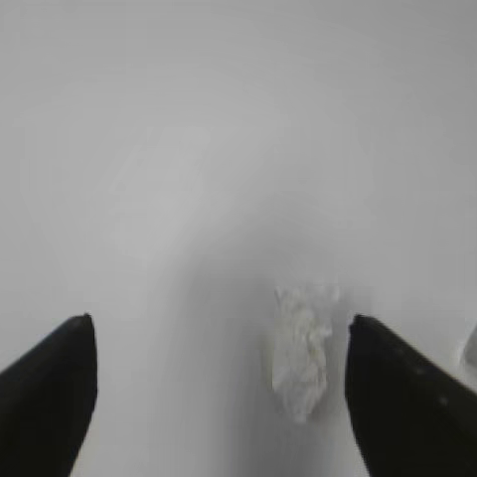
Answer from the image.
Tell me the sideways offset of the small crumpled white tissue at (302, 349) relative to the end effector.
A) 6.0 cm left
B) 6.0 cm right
B)
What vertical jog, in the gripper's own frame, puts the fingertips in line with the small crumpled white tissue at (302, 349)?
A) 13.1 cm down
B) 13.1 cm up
A)
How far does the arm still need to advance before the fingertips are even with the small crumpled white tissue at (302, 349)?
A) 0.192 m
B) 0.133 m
A)
